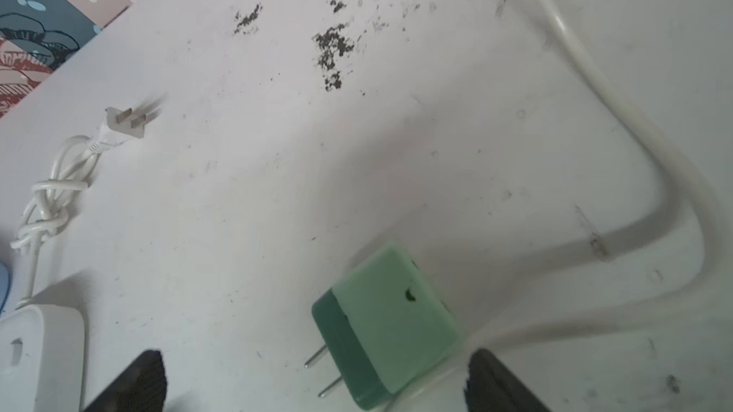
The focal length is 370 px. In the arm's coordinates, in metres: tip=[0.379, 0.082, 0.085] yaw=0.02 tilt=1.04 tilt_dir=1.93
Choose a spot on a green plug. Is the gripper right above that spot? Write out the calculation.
Green plug: pixel (386, 325)
Where the gripper would land: (376, 365)
Error right in the picture: about 0.005 m
Error up in the picture: about 0.012 m
Picture right, in the arm's axes = (cos(yaw), sin(yaw)) = (cos(0.02), sin(0.02)) = (1.000, 0.020)
Picture up, in the arm's axes = (-sin(yaw), cos(yaw)) = (-0.020, 1.000)
Move = error right * picture right + error up * picture up = 0.005 * (1.000, 0.020) + 0.012 * (-0.020, 1.000) = (0.005, 0.012) m
Target = tip + move = (0.379, 0.082) + (0.005, 0.012) = (0.384, 0.094) m
Distance to move = sqrt(0.005^2 + 0.012^2) = 0.013 m
Lined up (within 0.02 m)? 0.013 < 0.02, so yes
